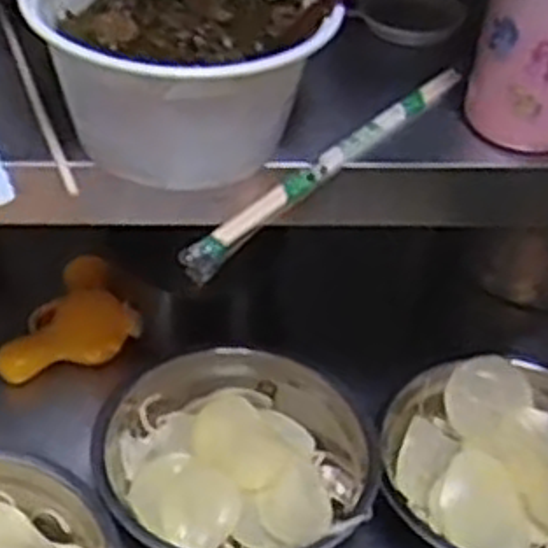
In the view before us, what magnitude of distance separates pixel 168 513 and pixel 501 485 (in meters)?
0.225

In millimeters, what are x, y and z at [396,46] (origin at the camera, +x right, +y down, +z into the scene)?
(78, -146, 678)

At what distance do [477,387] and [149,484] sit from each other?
0.255 m

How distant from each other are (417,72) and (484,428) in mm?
265

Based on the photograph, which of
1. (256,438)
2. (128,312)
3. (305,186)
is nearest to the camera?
(305,186)

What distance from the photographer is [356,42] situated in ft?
2.200

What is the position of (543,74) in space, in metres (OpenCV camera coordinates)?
(0.141, -0.105, 0.558)

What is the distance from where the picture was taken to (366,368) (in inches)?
34.07

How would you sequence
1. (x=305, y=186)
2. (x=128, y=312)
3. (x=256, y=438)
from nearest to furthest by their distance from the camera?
(x=305, y=186), (x=256, y=438), (x=128, y=312)

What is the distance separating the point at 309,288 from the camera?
858 mm

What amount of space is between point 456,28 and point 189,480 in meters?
0.342

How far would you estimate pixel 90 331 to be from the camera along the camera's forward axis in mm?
818

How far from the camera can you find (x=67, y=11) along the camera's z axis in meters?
0.561

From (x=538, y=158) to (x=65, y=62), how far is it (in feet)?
0.868

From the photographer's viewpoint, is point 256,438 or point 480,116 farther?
point 256,438

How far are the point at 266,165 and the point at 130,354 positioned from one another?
0.333 meters

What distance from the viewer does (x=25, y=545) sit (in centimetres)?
66.5

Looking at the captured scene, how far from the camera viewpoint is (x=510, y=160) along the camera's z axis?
0.590 meters

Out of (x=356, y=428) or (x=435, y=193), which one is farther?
(x=356, y=428)

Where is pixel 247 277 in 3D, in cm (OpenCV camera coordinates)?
(-2.2, 0.3, 86.0)

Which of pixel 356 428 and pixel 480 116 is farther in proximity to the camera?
pixel 356 428

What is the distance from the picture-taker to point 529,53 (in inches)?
21.81

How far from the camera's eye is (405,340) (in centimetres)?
85.6
